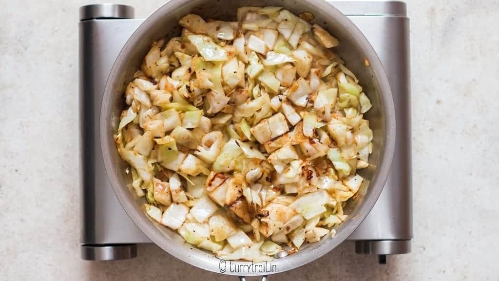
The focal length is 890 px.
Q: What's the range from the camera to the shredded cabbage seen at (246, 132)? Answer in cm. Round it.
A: 80 centimeters
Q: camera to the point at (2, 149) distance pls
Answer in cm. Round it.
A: 89 centimeters
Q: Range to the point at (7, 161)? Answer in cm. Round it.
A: 89 centimeters
